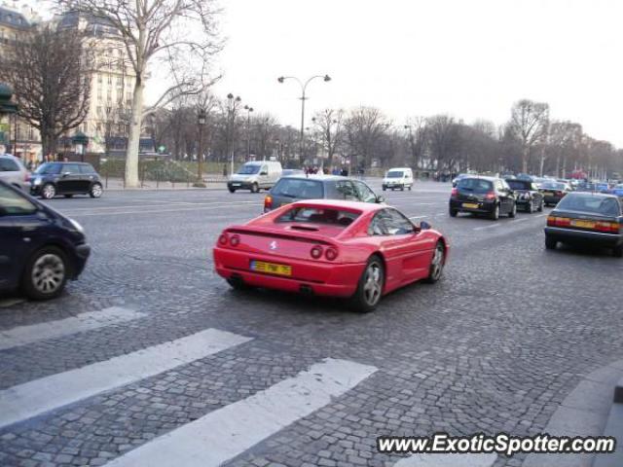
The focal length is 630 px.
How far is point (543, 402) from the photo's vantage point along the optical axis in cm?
481

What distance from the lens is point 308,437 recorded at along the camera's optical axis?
393 centimetres

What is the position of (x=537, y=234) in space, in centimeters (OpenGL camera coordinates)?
(685, -4, -1909)

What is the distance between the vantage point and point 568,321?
7.62 metres

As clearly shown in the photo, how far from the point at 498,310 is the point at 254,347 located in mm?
3649

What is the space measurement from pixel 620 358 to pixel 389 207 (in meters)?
3.49

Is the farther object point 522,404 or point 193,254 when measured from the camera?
point 193,254

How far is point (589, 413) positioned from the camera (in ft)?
15.1

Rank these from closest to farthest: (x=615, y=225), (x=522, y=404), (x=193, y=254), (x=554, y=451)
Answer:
(x=554, y=451)
(x=522, y=404)
(x=193, y=254)
(x=615, y=225)

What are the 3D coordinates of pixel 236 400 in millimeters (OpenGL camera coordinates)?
(-532, -1177, -4449)

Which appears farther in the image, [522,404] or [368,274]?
[368,274]

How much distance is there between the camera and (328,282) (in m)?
6.89

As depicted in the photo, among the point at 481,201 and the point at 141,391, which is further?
the point at 481,201

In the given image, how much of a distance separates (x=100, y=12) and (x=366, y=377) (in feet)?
123

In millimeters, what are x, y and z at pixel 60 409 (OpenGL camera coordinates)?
(-1649, -1156, -4152)

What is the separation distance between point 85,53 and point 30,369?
46658 millimetres

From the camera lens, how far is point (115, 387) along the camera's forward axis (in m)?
4.58

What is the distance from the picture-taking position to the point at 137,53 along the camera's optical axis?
1563 inches

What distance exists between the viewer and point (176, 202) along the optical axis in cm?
2586

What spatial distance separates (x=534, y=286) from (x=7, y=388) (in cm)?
790

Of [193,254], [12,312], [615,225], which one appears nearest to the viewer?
[12,312]

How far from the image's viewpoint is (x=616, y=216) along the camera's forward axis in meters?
14.7

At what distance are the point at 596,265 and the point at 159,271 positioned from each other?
29.7ft
